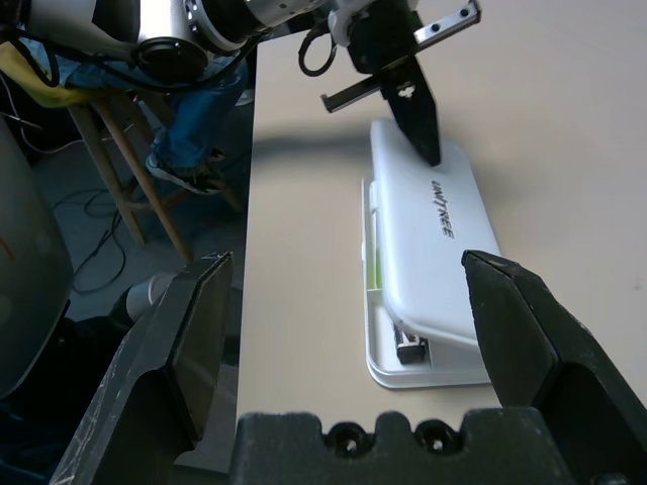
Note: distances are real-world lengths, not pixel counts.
Input: what is distance between the point at (x=124, y=252) and the point at (x=127, y=22)
Round it.
Output: Somewhere around 58 in.
Input: what is distance between the point at (x=325, y=137) and the point at (x=400, y=60)
Round it.
Output: Somewhere around 6 in.
Input: what is distance between the point at (x=300, y=268) and the point at (x=94, y=228)
Round it.
Output: Somewhere around 71 in.
Input: Please report the distance between the lens and the point at (x=300, y=268). Round it.
Output: The point at (x=300, y=268) sits about 12 in away.
Input: Depth comparison between the point at (x=127, y=22) and the point at (x=400, y=60): which is farther?
Output: The point at (x=127, y=22) is the more distant one.
Input: Is the point at (x=421, y=105) or is the point at (x=124, y=252) the farther one from the camera?
Output: The point at (x=124, y=252), by depth.
